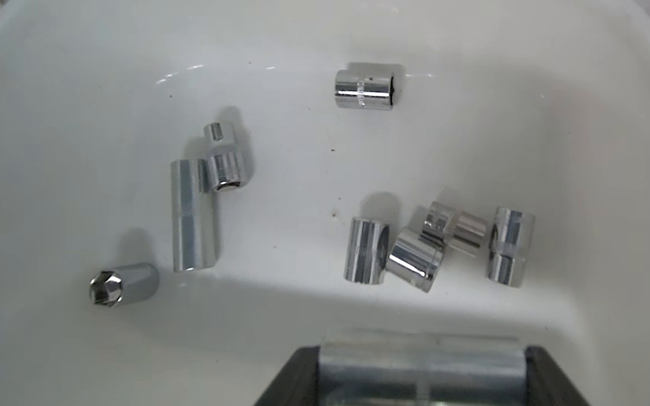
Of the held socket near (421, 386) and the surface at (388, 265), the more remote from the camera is the surface at (388, 265).
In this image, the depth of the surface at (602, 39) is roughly 10.6 centimeters.
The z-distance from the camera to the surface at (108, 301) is 19.9 centimeters.
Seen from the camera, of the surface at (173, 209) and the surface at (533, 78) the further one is the surface at (173, 209).
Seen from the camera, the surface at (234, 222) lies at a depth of 20.1 centimeters.
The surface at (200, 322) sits 20.5 centimeters from the camera.
